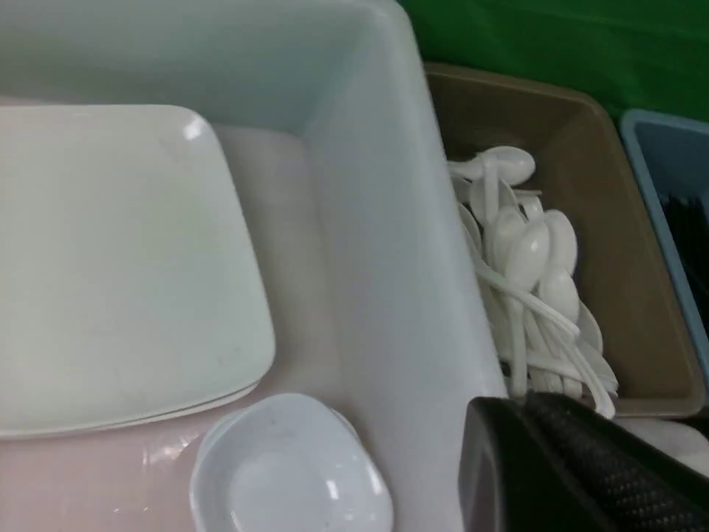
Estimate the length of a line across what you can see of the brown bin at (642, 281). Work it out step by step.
True size: about 33.3 cm
Edges: (486, 72), (704, 402)
Size in pixels = sqrt((704 - 486)^2 + (402 - 72)^2) = 396 px
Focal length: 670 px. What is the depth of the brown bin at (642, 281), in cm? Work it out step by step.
Distance = focal length * true size / size in pixels = 670 * 33.3 / 396 = 56.3 cm
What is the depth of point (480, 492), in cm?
10.6
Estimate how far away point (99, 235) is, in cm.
48.9
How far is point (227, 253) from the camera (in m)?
0.51
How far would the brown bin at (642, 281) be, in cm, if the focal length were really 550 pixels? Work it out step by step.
Distance = focal length * true size / size in pixels = 550 * 33.3 / 396 = 46.2 cm
